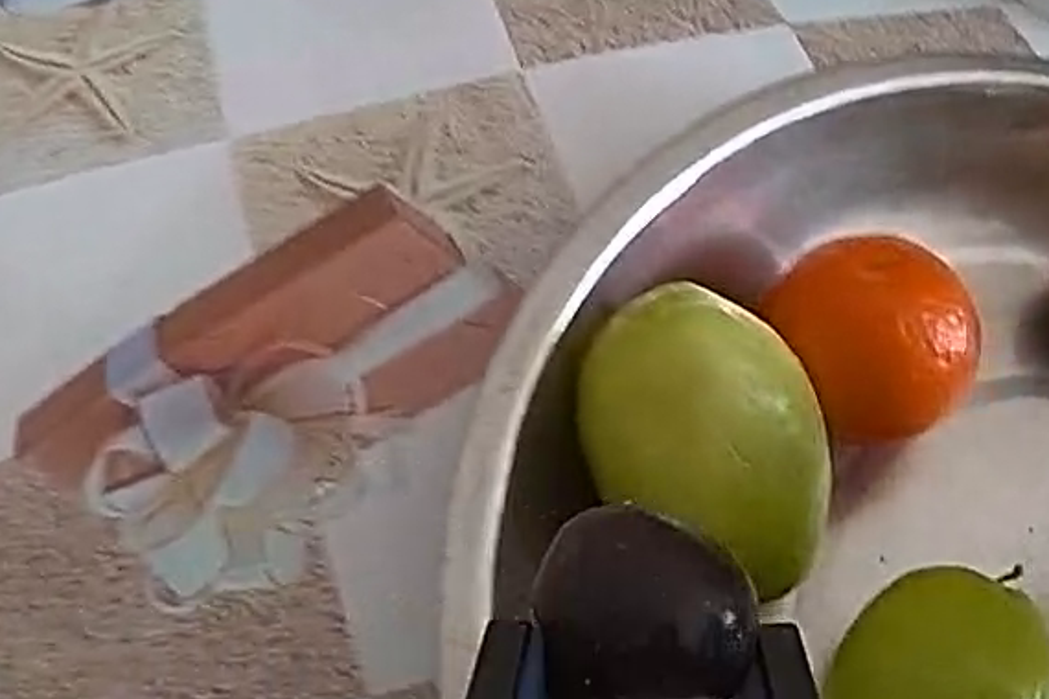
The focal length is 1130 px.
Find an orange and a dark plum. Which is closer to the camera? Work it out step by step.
Orange: at (878, 317), depth ≈ 19.1 cm
Dark plum: at (643, 617), depth ≈ 10.8 cm
Depths: 10.8 < 19.1
Closer: dark plum
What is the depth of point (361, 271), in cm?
21.9
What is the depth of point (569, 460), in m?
0.184
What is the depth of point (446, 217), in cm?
22.8
